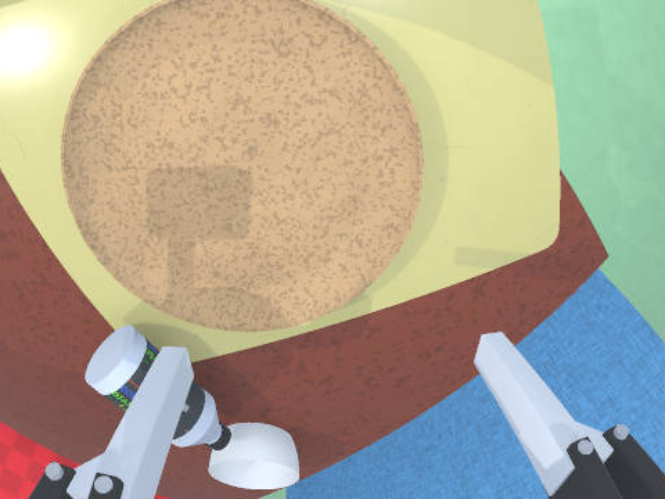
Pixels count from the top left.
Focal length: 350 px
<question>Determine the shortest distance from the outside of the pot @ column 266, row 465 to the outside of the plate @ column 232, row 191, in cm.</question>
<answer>17.2 centimeters</answer>
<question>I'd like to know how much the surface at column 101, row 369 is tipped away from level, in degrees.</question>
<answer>90 deg</answer>
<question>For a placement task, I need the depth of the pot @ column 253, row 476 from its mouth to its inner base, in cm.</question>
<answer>4.7 centimeters</answer>
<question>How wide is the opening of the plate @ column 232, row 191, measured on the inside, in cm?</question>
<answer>22.3 centimeters</answer>
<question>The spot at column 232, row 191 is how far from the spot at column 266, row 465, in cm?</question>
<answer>37.9 centimeters</answer>
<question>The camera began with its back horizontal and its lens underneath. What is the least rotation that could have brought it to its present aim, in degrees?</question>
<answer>33 deg</answer>
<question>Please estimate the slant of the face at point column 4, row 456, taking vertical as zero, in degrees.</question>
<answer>0 deg</answer>
